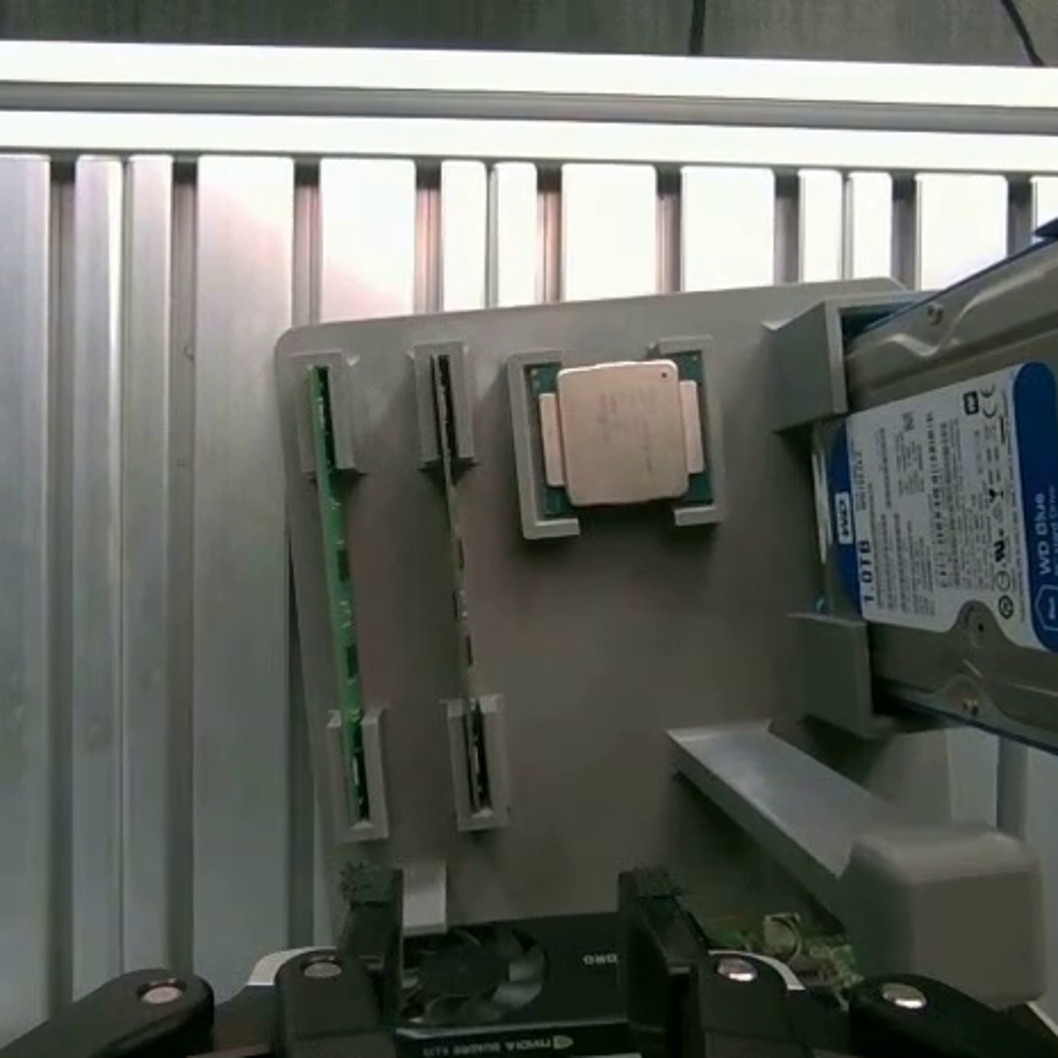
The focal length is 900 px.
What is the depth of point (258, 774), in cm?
28.9
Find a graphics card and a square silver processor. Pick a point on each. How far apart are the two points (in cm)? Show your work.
Graphics card: at (506, 1002), depth ≈ 22.8 cm
Square silver processor: at (622, 419), depth ≈ 27.6 cm
Offset in the image plane ≈ 16.1 cm
Depth offset = 27.6 - 22.8 = 4.8 cm
Total distance = √(offset in the image plane² + depth offset²) = √(16.1² + 4.8²) = 16.8 cm
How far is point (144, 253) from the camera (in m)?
0.289
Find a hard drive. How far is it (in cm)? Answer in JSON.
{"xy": [1006, 467], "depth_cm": 19.0}
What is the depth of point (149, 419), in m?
0.288
